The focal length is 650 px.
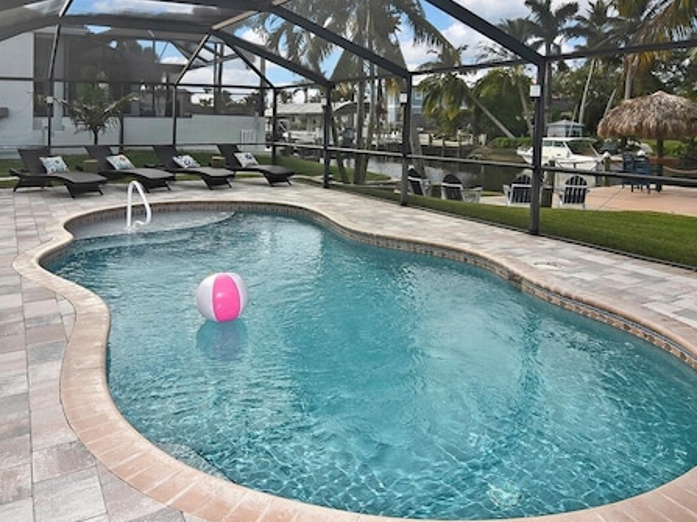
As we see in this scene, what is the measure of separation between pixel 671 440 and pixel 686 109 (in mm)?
17413

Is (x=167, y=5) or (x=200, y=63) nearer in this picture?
(x=167, y=5)

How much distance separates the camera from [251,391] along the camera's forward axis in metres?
4.37

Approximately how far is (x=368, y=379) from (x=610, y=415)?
5.29 ft

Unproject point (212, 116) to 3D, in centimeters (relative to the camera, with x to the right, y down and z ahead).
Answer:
(-366, -391, 1745)

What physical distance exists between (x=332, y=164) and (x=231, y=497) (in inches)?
706

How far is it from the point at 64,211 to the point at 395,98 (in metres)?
10.2

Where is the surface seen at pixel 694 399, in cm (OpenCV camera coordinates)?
(222, 89, 418)

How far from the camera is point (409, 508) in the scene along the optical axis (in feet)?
10.3

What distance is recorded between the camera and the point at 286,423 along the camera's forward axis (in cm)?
394

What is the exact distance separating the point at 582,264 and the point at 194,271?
14.6 ft

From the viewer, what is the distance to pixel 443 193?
13808mm

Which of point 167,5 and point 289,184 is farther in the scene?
point 289,184

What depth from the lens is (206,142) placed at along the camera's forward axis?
688 inches

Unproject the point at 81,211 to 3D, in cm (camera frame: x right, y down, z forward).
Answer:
(-423, -79, 1030)

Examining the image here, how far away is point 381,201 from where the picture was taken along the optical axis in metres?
12.9

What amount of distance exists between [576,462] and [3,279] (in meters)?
5.02

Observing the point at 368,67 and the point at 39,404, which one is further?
the point at 368,67

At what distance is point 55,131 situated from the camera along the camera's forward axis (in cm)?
1773

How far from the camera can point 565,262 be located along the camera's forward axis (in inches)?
293

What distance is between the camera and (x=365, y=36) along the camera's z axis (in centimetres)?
1240

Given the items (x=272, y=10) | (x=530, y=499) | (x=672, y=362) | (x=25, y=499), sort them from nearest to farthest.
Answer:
(x=25, y=499) → (x=530, y=499) → (x=672, y=362) → (x=272, y=10)

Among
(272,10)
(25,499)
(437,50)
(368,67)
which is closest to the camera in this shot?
(25,499)
